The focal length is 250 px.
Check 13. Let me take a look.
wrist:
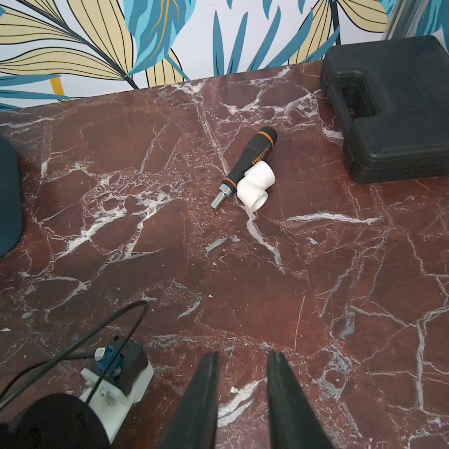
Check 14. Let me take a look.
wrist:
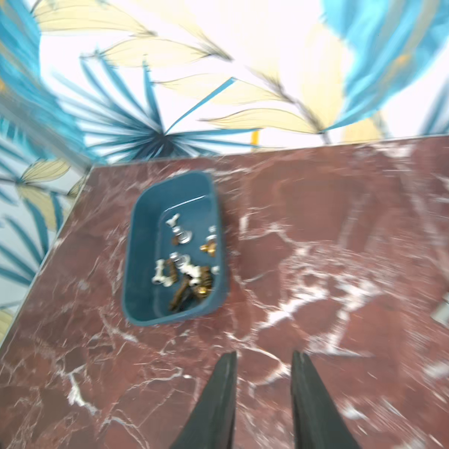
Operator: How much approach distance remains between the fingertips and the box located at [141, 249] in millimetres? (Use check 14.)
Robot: ~324 mm
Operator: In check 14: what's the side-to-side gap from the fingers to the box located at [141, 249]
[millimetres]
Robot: left by 219 mm
